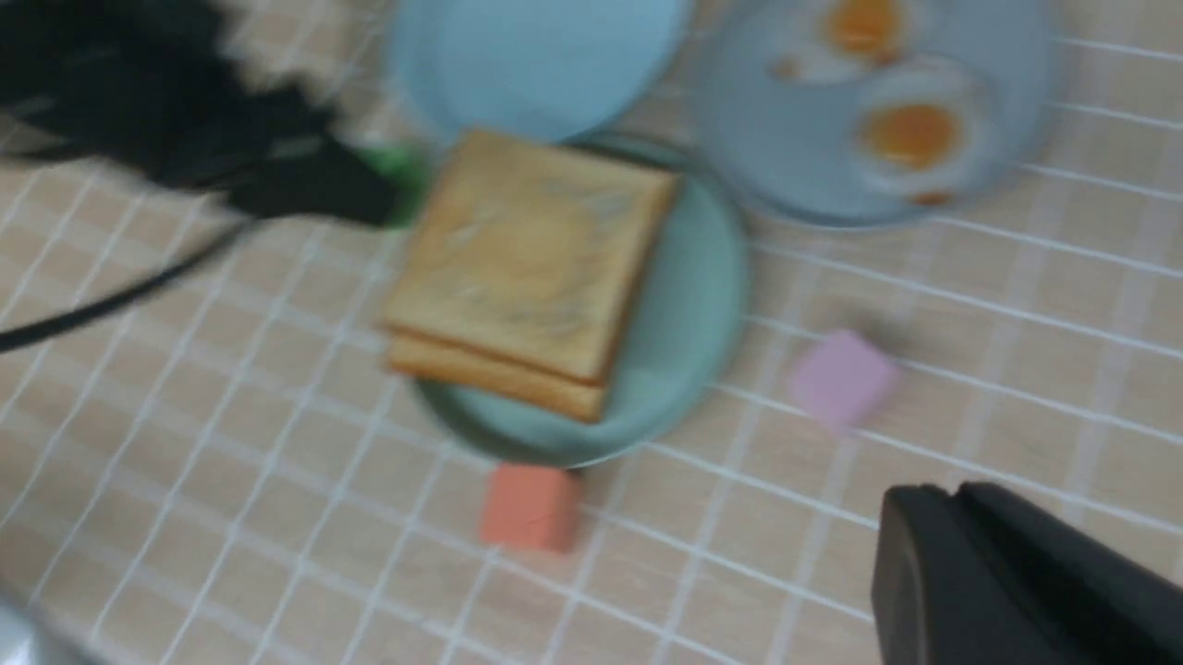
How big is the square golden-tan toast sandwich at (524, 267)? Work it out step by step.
True size: about 13.3 cm
Opposite edges: (483, 390), (566, 147)
Apparent size = sqrt((566 - 483)^2 + (390 - 147)^2) = 257 px
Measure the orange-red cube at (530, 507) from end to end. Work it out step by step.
True size: about 4.6 cm
Opposite edges: (485, 501), (577, 515)
Apparent size = sqrt((577 - 485)^2 + (515 - 501)^2) = 93 px
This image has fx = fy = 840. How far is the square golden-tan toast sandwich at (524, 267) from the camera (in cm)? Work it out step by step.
Distance = focal length * true size / apparent size = 840 * 13.3 / 257 = 43.5 cm
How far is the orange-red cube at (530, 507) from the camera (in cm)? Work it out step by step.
Distance = focal length * true size / apparent size = 840 * 4.6 / 93 = 41.5 cm
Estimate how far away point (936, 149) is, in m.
0.431
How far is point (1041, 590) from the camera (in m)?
0.088
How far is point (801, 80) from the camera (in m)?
0.469
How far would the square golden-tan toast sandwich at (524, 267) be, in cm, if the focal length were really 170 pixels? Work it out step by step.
Distance = focal length * true size / apparent size = 170 * 13.3 / 257 = 8.8 cm
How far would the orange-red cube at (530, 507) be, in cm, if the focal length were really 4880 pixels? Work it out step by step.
Distance = focal length * true size / apparent size = 4880 * 4.6 / 93 = 241.4 cm
